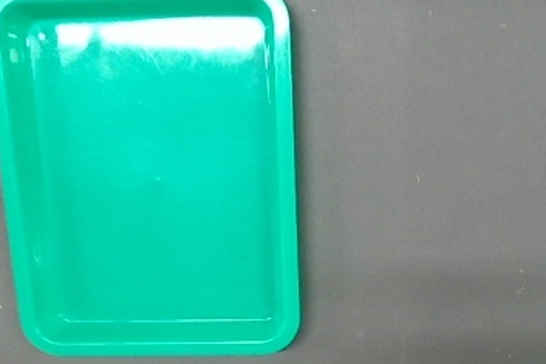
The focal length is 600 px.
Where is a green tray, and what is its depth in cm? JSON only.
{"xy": [143, 96], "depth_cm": 54.3}
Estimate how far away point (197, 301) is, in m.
0.580
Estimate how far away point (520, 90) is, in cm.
53.6
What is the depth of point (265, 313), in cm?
58.0
